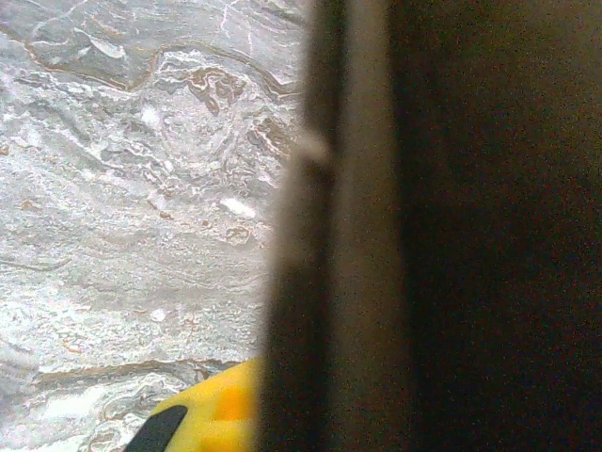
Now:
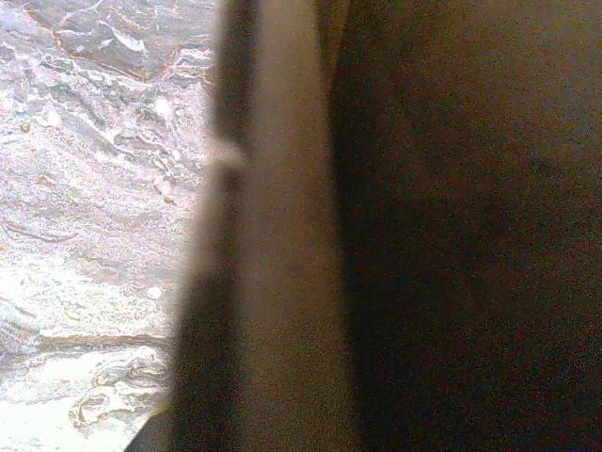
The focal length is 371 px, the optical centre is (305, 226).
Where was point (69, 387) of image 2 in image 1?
[75, 425]
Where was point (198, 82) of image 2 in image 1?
[185, 86]
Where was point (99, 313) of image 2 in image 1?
[100, 342]
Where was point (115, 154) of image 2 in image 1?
[103, 171]
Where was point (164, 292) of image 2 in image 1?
[168, 313]
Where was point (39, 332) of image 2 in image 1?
[37, 369]
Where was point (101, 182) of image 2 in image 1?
[90, 201]
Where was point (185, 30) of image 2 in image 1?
[167, 32]
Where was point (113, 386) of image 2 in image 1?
[122, 419]
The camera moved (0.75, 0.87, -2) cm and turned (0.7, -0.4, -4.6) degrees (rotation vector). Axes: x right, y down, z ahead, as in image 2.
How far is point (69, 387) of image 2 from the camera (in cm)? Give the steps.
Match in image 1: (75, 425)
Lens distortion: small
Without the rotation = (75, 425) rotated by (-0.7, 0.4, 4.6) degrees = (62, 411)
Parallax in y = 411 - 387 = 24 px
Pixels from centre = 411 - 226 = 185 px
Depth = (focal length * move down - pixels from centre * move ahead) / parallax = (371 * 0.87 - 185 * (-2)) / 24 = (322.77 - (-370)) / 24 = 692.77 / 24 = 28.9 cm
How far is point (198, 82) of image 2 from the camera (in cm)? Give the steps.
Match in image 1: (185, 86)
Lens distortion: small
Without the rotation = (185, 86) rotated by (-0.7, 0.4, 4.6) degrees = (200, 82)
Parallax in x = 200 - 198 = 2 px, too small to triangulate
Estimated depth ≈ 36.4 cm
